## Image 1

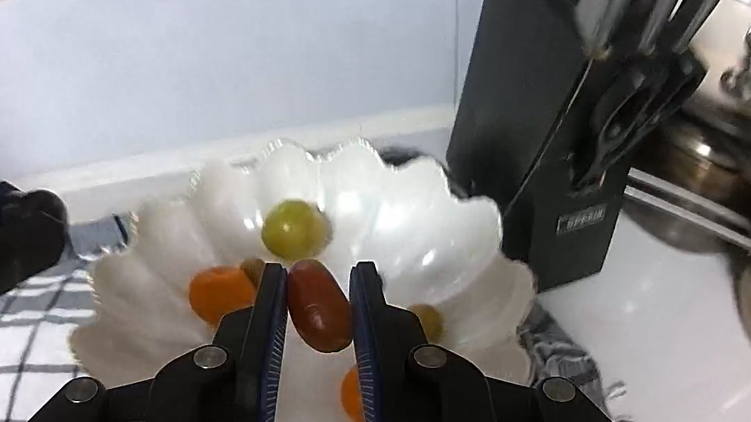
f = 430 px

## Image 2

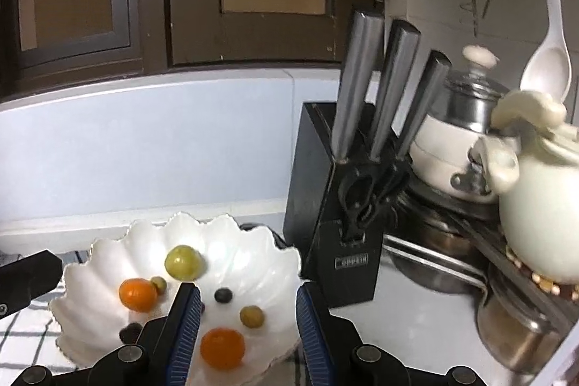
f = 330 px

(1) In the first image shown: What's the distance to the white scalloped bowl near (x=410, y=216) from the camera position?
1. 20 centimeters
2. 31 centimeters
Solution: 2.
